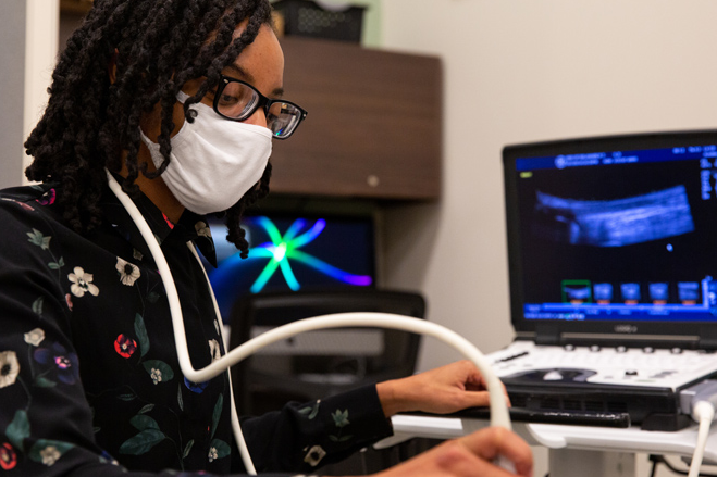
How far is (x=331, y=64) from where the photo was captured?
2.52m

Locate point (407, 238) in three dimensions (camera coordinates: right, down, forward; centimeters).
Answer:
(16, 0, 286)

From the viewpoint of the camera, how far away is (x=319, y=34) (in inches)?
101

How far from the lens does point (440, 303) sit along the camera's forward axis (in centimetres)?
269

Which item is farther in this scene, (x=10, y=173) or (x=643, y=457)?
(x=643, y=457)

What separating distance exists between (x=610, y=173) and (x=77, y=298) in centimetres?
97

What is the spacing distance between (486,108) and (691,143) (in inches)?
46.5

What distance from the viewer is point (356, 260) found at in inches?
112

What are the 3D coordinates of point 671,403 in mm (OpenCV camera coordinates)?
(389, 205, 1081)

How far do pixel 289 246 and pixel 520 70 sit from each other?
0.88m

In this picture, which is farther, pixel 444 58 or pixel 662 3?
pixel 444 58

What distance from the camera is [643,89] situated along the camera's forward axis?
2.10 metres

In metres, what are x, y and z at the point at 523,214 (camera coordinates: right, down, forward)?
(0.29, -0.04, 1.54)

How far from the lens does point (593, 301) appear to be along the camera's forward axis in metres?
1.47

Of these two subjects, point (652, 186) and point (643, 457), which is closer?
point (652, 186)

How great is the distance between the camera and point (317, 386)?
1.97 meters

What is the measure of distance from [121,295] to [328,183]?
1713mm

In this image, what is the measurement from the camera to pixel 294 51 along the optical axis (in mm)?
2444

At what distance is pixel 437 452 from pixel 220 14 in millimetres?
513

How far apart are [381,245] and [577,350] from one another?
5.15 ft

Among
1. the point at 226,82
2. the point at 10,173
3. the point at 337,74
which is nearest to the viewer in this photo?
the point at 226,82

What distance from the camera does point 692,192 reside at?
4.56ft

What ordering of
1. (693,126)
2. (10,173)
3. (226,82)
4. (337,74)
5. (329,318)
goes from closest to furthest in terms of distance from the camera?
(329,318)
(226,82)
(10,173)
(693,126)
(337,74)
